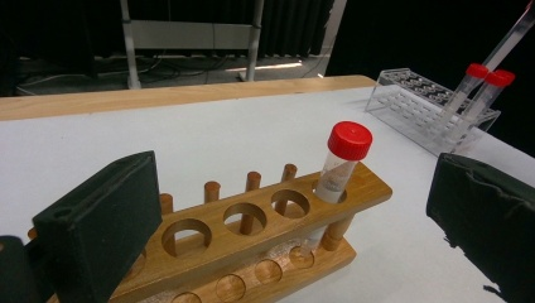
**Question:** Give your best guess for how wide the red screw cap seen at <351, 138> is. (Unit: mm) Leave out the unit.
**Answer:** 20

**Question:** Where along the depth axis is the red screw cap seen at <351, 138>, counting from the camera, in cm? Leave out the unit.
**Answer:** 13.8

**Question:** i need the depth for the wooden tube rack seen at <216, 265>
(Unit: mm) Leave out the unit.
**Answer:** 126

